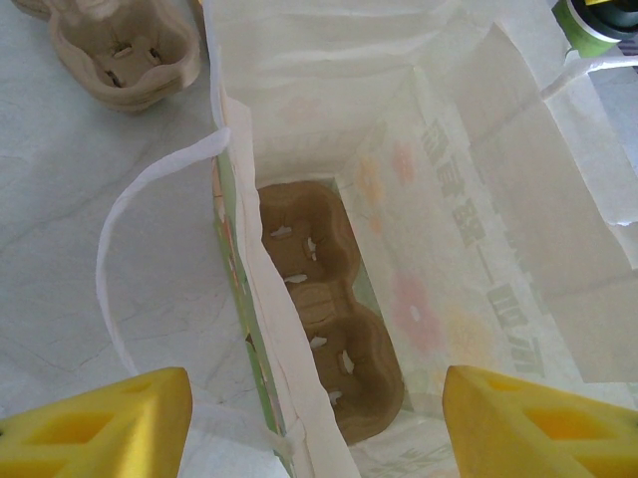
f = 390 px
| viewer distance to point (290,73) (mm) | 200 |
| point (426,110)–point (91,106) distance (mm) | 317 |
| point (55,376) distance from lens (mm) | 302 |
